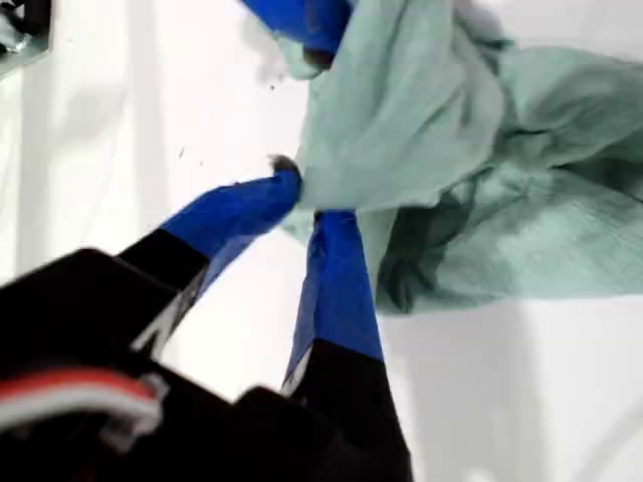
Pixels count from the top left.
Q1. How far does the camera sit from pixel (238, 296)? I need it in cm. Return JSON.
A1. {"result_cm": 33.0}

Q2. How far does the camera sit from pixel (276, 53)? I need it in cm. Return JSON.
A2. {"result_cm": 32.1}

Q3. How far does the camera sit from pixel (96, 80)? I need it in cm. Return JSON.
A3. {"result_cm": 41.7}

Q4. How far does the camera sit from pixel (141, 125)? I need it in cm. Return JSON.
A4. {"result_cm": 38.6}

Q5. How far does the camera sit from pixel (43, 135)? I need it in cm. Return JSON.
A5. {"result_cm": 45.6}

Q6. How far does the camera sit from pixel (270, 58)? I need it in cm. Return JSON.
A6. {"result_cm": 32.4}

